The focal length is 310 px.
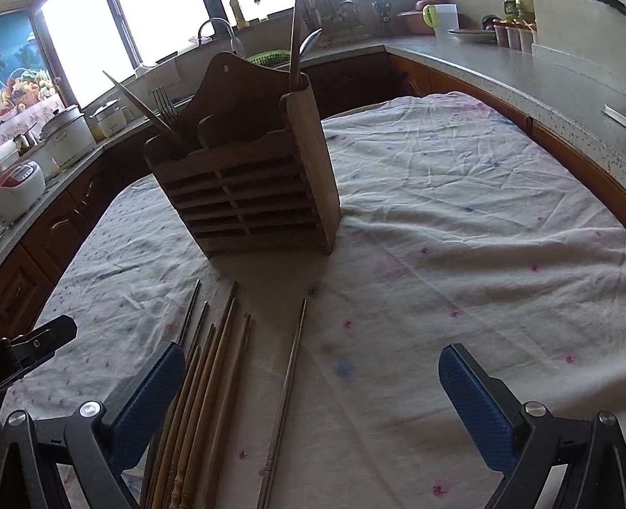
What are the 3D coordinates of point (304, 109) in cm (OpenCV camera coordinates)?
(-0.6, -10.8, 21.1)

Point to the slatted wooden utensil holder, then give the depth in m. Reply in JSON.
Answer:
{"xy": [254, 193], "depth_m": 0.240}

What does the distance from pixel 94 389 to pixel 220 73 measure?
1.035 feet

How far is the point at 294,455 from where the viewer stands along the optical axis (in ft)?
0.490

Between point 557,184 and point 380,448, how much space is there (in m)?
0.310

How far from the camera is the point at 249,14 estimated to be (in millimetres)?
1320

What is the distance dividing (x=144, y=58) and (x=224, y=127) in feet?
6.808

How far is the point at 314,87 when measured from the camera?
1.126 m

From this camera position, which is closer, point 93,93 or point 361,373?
point 361,373

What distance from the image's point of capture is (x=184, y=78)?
1.475 meters

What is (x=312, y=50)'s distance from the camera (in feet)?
4.182

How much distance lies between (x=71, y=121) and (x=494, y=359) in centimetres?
180.9

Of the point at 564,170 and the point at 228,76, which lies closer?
the point at 228,76

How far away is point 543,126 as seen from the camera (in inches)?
12.03

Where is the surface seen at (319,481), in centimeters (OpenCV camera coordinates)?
(0.4, 12.4, 13.4)

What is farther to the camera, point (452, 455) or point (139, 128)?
point (139, 128)

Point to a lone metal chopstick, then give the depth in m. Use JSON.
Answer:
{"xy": [284, 407], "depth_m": 0.174}

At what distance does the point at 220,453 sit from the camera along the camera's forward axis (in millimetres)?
158

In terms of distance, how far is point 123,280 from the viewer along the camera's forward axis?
330mm
